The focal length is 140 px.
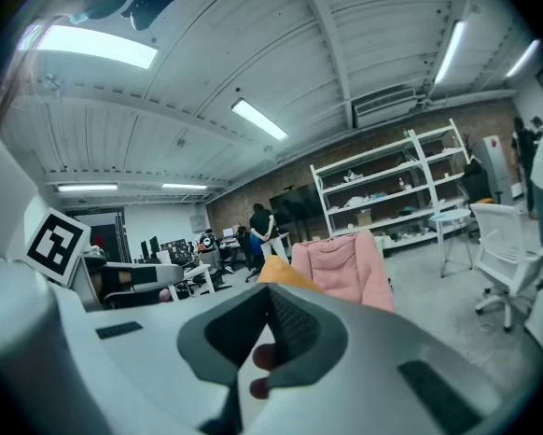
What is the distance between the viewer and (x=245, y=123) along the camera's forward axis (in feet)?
7.181

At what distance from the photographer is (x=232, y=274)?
139.17 inches

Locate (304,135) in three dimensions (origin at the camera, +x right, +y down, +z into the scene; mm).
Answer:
(804, -1961, 3049)

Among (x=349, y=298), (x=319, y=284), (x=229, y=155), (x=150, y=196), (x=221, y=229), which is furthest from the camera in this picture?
(x=221, y=229)

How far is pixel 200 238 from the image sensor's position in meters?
2.586

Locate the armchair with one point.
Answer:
(352, 264)

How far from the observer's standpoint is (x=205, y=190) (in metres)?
4.737

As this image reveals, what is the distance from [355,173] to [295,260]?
8.884ft

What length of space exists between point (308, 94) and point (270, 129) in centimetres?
87.1

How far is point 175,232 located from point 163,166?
2.702m

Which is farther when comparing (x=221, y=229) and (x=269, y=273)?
(x=221, y=229)

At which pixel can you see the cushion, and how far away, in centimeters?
(285, 273), 73.2 centimeters

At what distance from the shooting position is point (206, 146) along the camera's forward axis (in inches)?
97.58

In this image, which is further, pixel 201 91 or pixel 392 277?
pixel 392 277

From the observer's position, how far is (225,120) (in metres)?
1.978

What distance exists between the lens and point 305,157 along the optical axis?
335.0cm

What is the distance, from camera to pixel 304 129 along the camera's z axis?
9.106 ft

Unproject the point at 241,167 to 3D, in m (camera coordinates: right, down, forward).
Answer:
(-0.902, -1.485, 3.989)

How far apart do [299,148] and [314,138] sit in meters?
0.456
